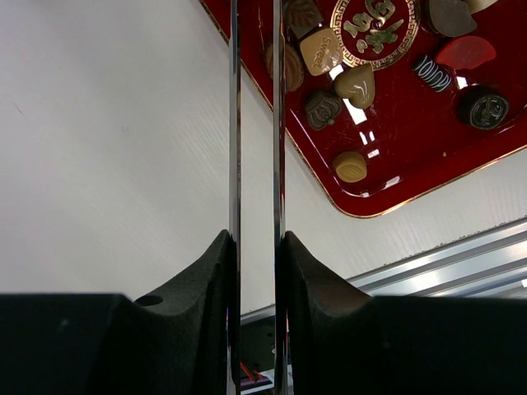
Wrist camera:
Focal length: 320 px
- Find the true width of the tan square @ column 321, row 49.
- 0.023 m
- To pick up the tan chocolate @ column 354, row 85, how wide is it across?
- 0.025 m
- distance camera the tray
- 0.237 m
